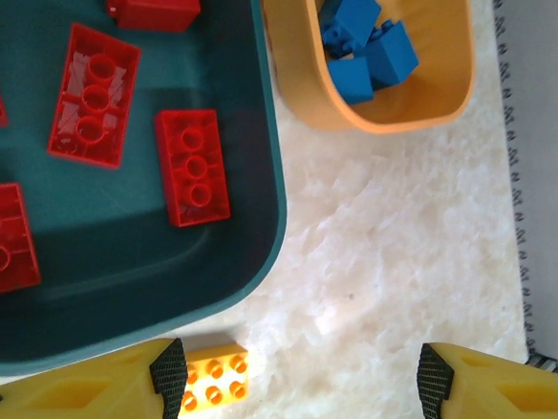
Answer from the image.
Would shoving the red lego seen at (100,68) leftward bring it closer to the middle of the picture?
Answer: no
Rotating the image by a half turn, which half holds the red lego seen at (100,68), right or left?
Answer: right
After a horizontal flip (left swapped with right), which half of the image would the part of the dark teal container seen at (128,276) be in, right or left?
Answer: right
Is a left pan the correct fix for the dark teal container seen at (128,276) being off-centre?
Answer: yes
